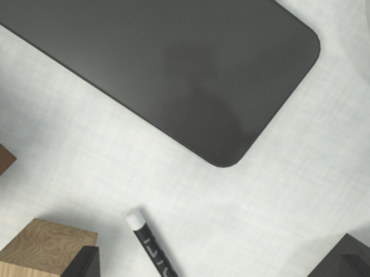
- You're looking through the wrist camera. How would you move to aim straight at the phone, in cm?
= 1.5 to the left and 7.3 up
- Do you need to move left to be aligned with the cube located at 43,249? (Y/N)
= Y.
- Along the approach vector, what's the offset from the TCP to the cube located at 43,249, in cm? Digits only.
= 3.1
